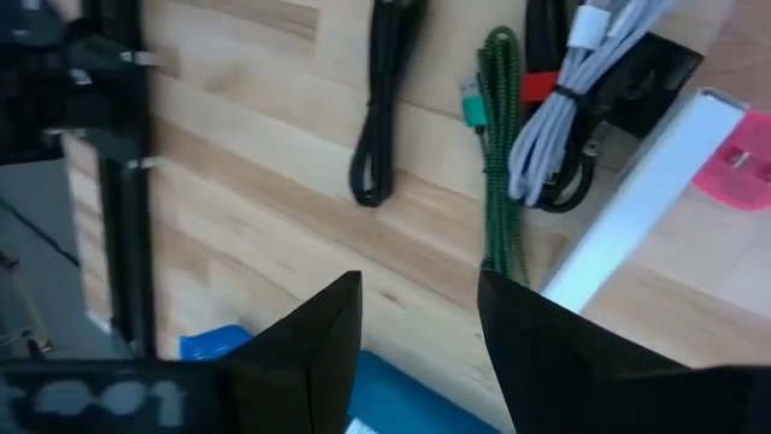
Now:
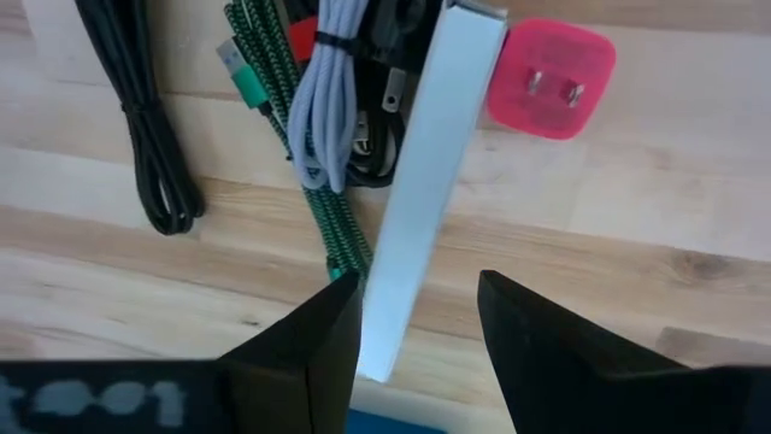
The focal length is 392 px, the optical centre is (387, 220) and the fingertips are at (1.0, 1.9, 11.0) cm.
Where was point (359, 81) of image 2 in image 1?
[573, 126]
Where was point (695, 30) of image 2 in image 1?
out of view
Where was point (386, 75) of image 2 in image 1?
[595, 126]
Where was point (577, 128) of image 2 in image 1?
[764, 204]
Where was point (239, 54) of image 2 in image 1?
[476, 86]
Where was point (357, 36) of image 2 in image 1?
[587, 94]
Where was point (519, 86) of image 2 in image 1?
[721, 159]
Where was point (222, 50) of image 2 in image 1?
[461, 80]
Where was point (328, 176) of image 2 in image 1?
[527, 194]
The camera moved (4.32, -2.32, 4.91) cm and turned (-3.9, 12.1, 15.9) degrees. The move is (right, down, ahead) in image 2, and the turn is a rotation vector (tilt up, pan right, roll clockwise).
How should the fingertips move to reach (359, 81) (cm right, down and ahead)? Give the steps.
Match in image 1: (573, 126)
Lens distortion: small
Without the rotation = (573, 126) rotated by (3.9, -12.1, -15.9) degrees = (449, 70)
Parallax in x = 449 - 359 = 90 px
Pixels from centre = 449 - 387 = 62 px
Depth = (focal length * move right - pixels from centre * move ahead) / parallax = (392 * 4.32 - 62 * 4.91) / 90 = (1693.44 - 304.42) / 90 = 1389.02 / 90 = 15.4 cm
Right of the camera = (x - centre x) * depth / focal length = (359 - 387) * 15.4 / 392 = -1.1 cm
Down from the camera = (y - centre y) * depth / focal length = (81 - 220) * 15.4 / 392 = -5.5 cm
From the fingertips = (right, down, depth) - fingertips = (-1.1, -5.5, 15.4) - (1.0, 1.9, 11.0) = (-2.1, -7.4, 4.4) cm
Between the fingers? no
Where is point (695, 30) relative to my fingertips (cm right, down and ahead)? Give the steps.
Match in image 1: out of view, so can't triangulate
Estimated depth ≈ 14.1 cm
Right of the camera ≈ 11.3 cm
Down from the camera ≈ -6.9 cm
From the fingertips = (right, down, depth) - fingertips = (11.3, -6.9, 14.1) - (1.0, 1.9, 11.0) = (10.3, -8.8, 3.1) cm
Between the fingers? no
